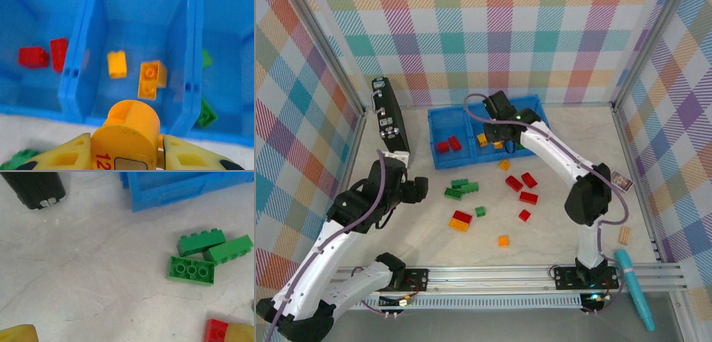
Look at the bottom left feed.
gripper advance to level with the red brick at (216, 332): 15.7 centimeters
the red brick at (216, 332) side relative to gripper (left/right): Right
